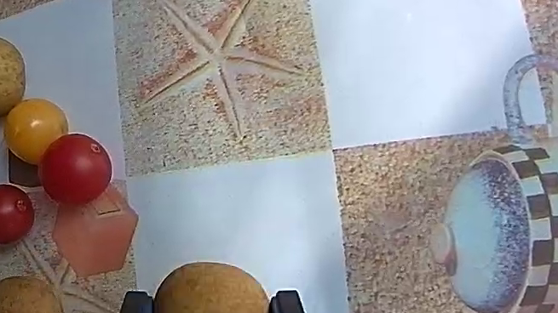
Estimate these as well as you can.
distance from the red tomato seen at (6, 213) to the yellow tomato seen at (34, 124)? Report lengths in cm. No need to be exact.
It comes to 3 cm.
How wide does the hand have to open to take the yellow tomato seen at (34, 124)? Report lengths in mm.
I'd say 20 mm.
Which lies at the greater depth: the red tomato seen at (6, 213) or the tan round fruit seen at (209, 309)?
The red tomato is further away.
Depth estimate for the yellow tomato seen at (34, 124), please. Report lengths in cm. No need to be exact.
15 cm.
